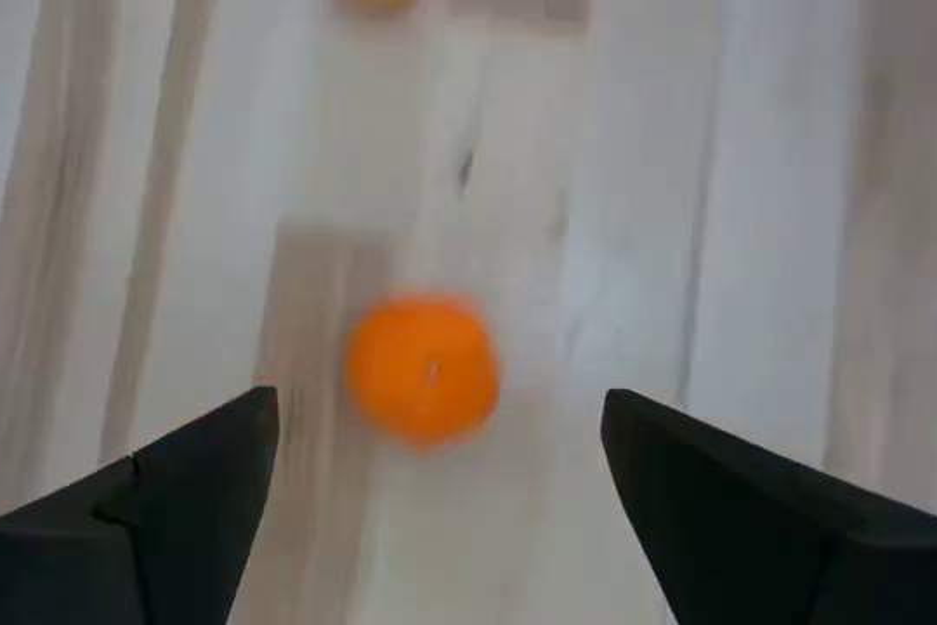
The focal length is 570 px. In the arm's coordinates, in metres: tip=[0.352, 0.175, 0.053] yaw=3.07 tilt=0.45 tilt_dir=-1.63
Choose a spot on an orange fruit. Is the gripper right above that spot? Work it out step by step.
Orange fruit: pixel (420, 355)
Where the gripper would land: (433, 403)
Gap right in the picture ≈ -0.003 m
Gap up in the picture ≈ 0.013 m
Picture right, in the arm's axes = (cos(yaw), sin(yaw)) = (cos(3.07), sin(3.07)) = (-0.997, 0.072)
Picture up, in the arm's axes = (-sin(yaw), cos(yaw)) = (-0.072, -0.997)
Move = gap right × picture right + gap up × picture up = -0.003 × (-0.997, 0.072) + 0.013 × (-0.072, -0.997) = (0.002, -0.013) m
Goal = tip + move = (0.352, 0.175) + (0.002, -0.013) = (0.354, 0.162) m
Distance to move = √(0.002² + (-0.013)²) = 0.013 m
Lined up (within 0.02 m)? 0.013 < 0.02, so yes
